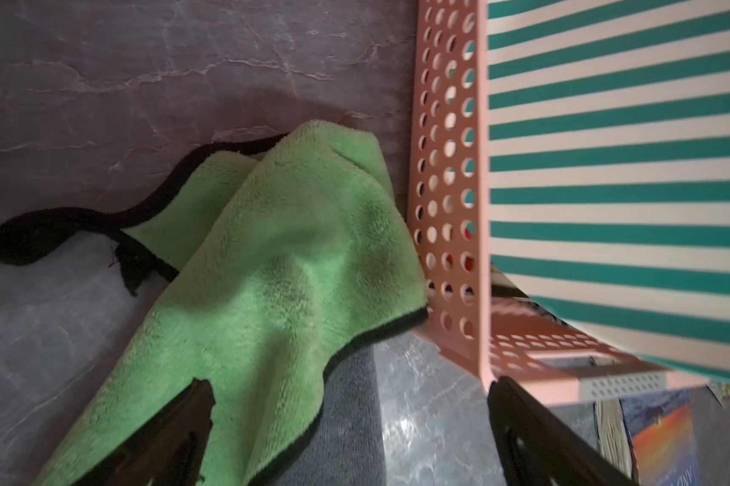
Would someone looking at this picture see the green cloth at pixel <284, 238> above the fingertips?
yes
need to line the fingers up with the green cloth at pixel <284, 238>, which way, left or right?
left
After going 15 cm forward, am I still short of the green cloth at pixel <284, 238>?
no
